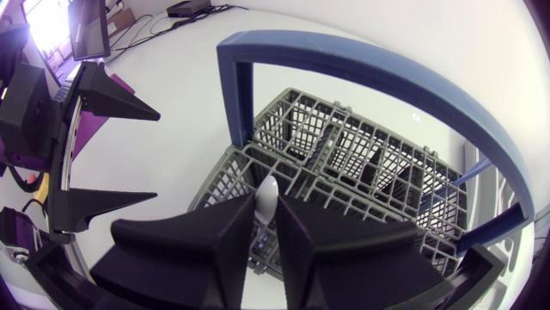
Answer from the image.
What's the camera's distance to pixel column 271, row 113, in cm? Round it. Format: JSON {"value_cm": 17}
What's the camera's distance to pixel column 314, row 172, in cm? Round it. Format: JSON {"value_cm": 14}
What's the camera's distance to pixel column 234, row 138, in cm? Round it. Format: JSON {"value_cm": 14}
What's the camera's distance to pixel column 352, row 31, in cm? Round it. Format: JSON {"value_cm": 51}
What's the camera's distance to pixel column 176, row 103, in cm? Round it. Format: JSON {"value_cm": 36}
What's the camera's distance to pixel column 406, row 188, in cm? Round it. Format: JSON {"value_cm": 12}
